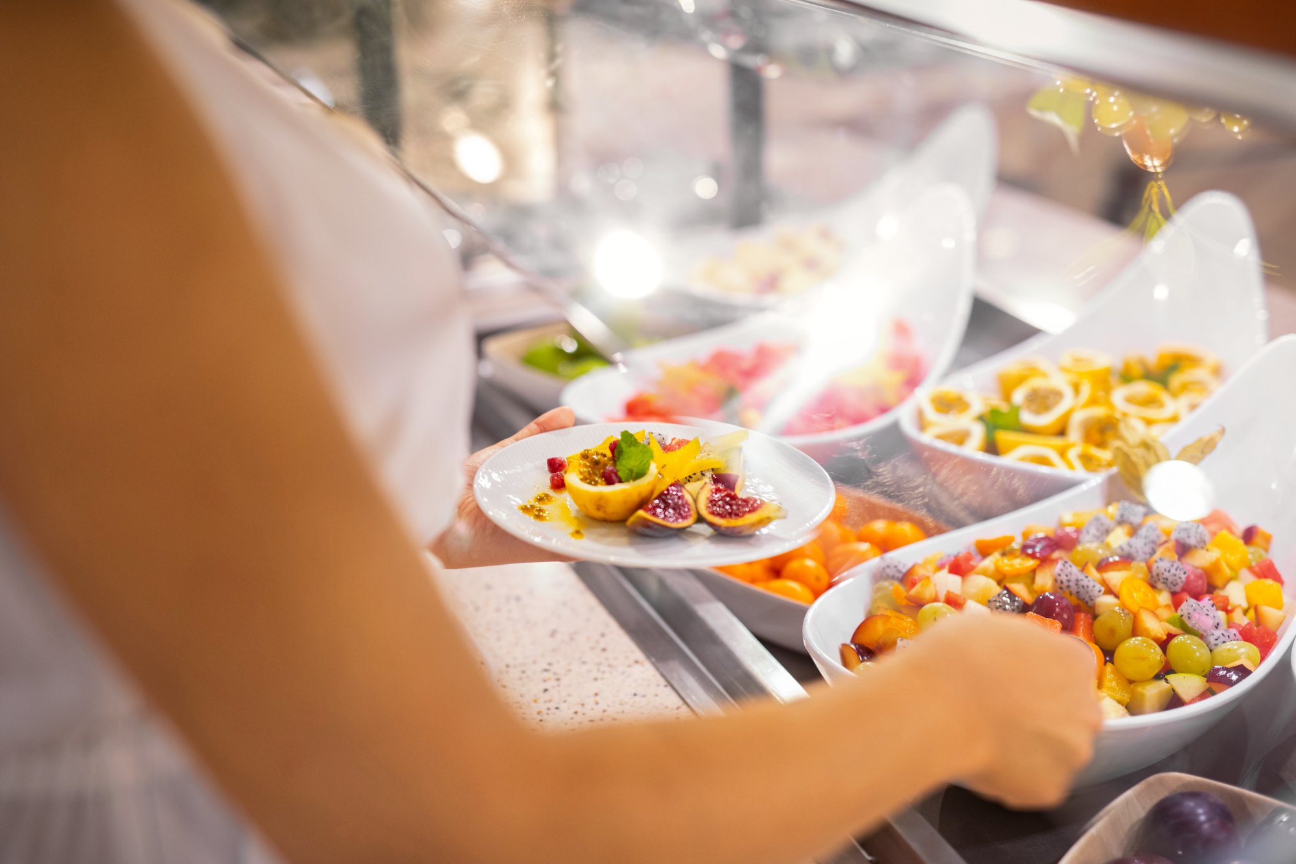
<question>Who's closer to the camera, the sliced fig at column 735, row 510 or point column 393, row 631?
A: the sliced fig at column 735, row 510
B: point column 393, row 631</question>
<answer>B</answer>
<question>Range to the sliced passion fruit at column 608, row 493?
A: 73.8 cm
B: 120.7 cm</question>
<answer>A</answer>
<question>What's the length of the vector from the sliced fig at column 735, row 510 to the sliced passion fruit at column 608, row 493?
A: 11.5 cm
B: 7.2 cm
C: 4.5 cm</question>
<answer>B</answer>
<question>Find the distance between the plate rim and the camera.
A: 35.6 cm
B: 74.3 cm
C: 17.0 cm</question>
<answer>B</answer>
<question>Can you estimate how far point column 334, row 575 is from the plate rim at column 657, row 561?
A: 7.6 cm
B: 14.9 cm
C: 29.5 cm</question>
<answer>C</answer>
